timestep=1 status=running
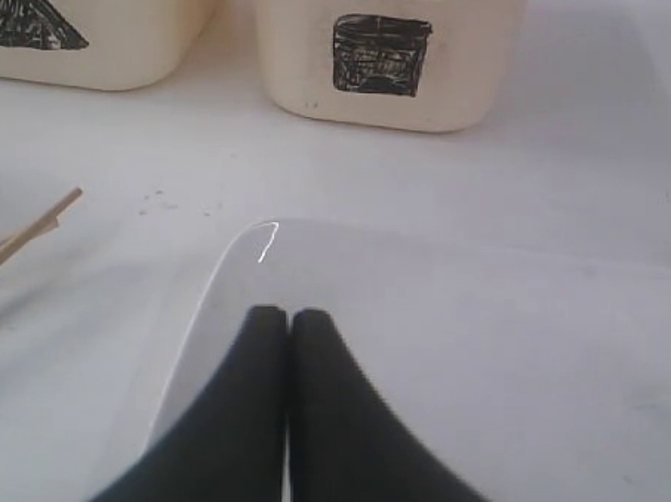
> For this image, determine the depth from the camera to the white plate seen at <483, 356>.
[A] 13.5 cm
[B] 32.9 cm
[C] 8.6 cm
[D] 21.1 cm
[B]
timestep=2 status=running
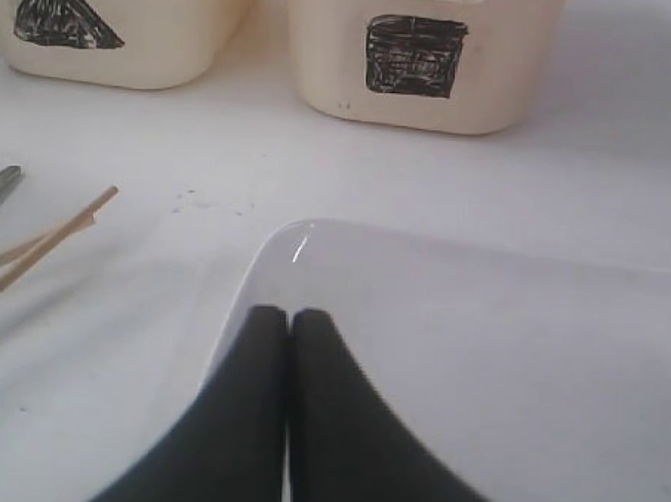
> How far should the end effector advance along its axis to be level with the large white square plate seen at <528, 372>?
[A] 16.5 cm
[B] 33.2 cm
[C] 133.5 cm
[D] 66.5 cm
[A]
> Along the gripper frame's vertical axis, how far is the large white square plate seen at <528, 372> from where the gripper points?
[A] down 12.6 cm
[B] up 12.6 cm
[A]
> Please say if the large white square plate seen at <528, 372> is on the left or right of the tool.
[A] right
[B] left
[A]
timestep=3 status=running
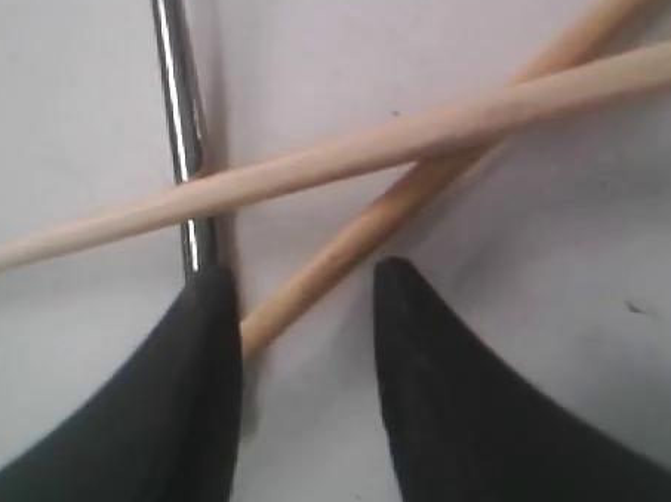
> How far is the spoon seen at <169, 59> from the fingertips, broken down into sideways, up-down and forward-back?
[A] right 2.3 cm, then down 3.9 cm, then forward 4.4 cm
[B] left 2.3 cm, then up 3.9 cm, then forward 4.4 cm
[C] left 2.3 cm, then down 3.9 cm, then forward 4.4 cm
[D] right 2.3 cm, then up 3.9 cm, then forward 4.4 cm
[B]
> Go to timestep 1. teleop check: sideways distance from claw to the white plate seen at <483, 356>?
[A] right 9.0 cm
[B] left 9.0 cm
[A]
